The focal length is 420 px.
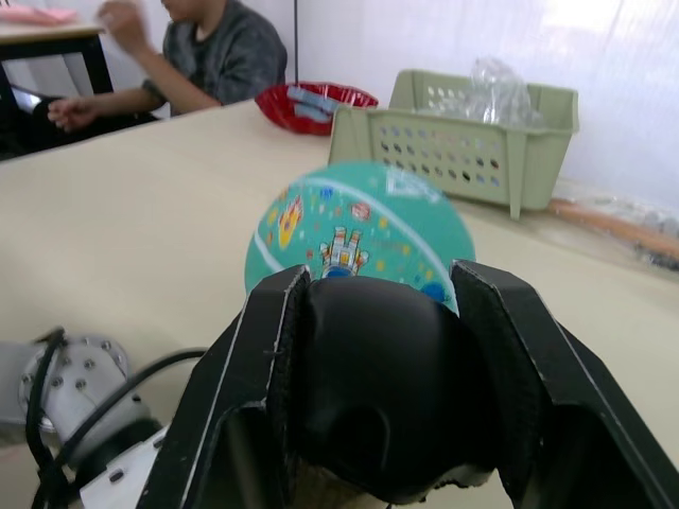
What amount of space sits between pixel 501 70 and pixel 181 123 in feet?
1.868

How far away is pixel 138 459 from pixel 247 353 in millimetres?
175

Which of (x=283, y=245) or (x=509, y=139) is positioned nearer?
(x=283, y=245)

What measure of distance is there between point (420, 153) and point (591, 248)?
23.1 centimetres

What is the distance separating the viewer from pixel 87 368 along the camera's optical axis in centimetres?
24.4

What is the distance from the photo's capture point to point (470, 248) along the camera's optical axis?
0.280 metres

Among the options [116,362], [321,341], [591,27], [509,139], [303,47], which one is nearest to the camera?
[321,341]

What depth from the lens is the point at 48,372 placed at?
23.6cm

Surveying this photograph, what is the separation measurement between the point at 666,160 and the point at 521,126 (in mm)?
280

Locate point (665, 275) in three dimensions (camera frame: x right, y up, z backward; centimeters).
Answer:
(35.1, -2.5, -44.0)

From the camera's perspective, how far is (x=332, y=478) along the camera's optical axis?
0.065 metres

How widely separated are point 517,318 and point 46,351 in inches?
10.69

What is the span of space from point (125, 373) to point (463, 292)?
237mm

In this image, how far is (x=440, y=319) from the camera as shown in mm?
80

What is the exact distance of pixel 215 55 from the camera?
43.33 inches

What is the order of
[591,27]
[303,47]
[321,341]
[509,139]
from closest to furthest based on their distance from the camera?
[321,341] → [509,139] → [591,27] → [303,47]

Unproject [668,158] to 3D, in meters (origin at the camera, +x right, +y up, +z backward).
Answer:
(0.488, 0.137, -0.606)

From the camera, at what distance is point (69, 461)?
0.689 feet

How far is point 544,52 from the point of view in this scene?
25.98 inches

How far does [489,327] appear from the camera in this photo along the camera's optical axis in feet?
0.235

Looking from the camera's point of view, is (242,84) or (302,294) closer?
(302,294)

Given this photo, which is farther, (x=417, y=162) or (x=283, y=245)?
(x=417, y=162)

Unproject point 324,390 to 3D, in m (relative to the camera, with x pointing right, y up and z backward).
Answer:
(-0.002, -0.022, -0.066)
